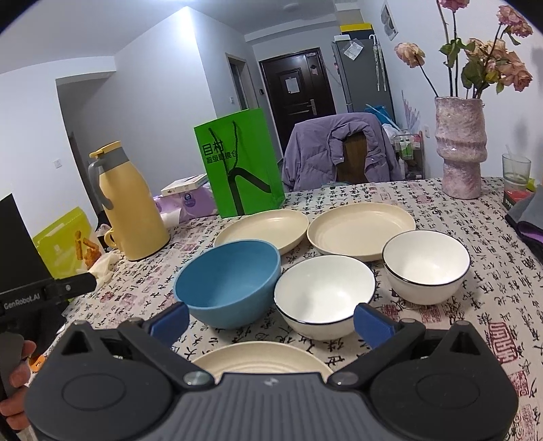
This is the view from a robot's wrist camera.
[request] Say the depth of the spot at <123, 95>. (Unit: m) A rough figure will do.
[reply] The camera is 2.6 m from the spot at <123, 95>.
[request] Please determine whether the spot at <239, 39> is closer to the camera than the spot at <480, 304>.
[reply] Nope.
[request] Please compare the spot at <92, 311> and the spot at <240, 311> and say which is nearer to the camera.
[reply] The closer one is the spot at <240, 311>.
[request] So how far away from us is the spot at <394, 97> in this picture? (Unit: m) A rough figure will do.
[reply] Depth: 2.2 m.
